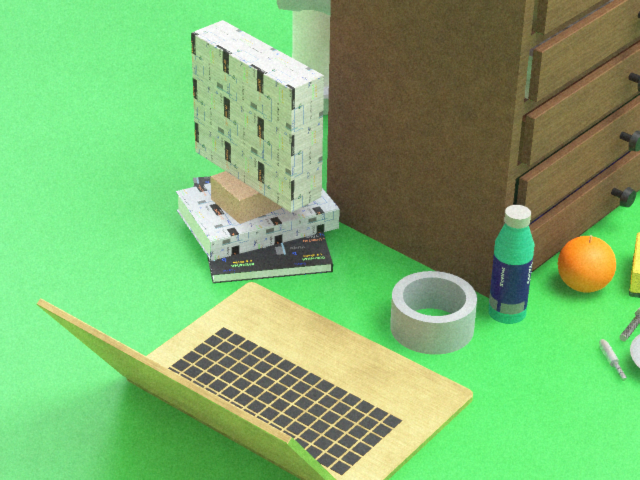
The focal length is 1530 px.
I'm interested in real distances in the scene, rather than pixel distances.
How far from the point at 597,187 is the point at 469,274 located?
21.2 centimetres

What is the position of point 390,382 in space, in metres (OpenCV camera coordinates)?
(0.081, 0.163, 1.757)

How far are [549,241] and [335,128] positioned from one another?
0.31 m

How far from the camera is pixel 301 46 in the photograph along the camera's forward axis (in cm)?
222.9

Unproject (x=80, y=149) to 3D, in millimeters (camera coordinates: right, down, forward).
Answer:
(-340, -129, 2177)

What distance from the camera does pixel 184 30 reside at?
8.121 feet

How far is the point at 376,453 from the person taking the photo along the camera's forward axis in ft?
5.45

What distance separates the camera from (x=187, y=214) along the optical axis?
6.549 feet

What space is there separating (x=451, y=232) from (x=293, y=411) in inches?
13.28

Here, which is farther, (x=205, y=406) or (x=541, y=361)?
(x=541, y=361)

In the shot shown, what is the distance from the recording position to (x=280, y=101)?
1.83 meters

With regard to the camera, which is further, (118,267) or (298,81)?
(118,267)

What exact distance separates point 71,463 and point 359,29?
62.2 cm

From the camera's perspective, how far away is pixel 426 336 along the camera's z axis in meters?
1.80

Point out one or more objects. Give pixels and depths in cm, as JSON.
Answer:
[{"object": "laptop", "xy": [290, 386], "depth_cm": 174.8}, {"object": "box", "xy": [258, 114], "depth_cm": 187.9}]

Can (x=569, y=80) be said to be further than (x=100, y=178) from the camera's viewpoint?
No

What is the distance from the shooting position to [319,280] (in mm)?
1933

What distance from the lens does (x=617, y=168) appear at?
2.00 meters
